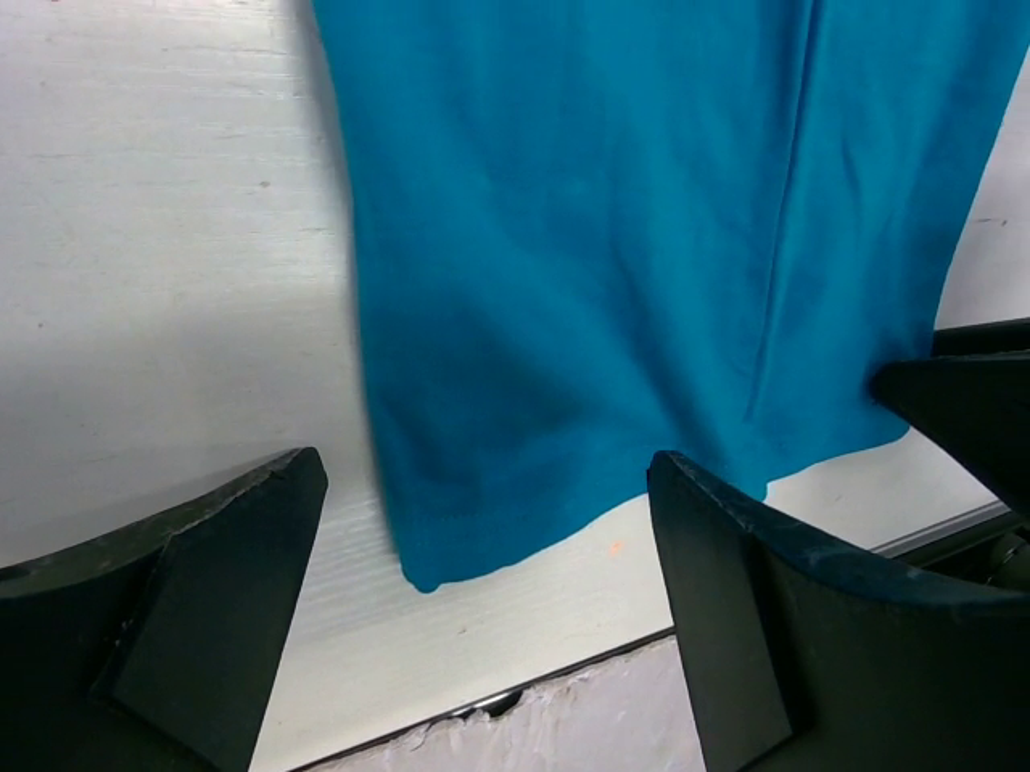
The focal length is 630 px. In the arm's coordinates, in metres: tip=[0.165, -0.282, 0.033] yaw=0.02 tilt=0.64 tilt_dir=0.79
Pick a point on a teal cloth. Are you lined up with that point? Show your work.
Teal cloth: pixel (655, 224)
Where the gripper would land if lowered straight down: (457, 438)
Offset right in the picture ≈ 0.053 m
Offset up in the picture ≈ 0.049 m
Picture right, in the arm's axes = (cos(yaw), sin(yaw)) = (cos(0.02), sin(0.02)) = (1.000, 0.020)
Picture up, in the arm's axes = (-sin(yaw), cos(yaw)) = (-0.020, 1.000)
Move = offset right × picture right + offset up × picture up = 0.053 × (1.000, 0.020) + 0.049 × (-0.020, 1.000) = (0.052, 0.050) m
Goal = tip + move = (0.165, -0.282) + (0.052, 0.050) = (0.217, -0.232) m
Distance to move = √(0.052² + 0.050²) = 0.072 m
Lined up (within 0.02 m)? 0.072 ≥ 0.02, so no
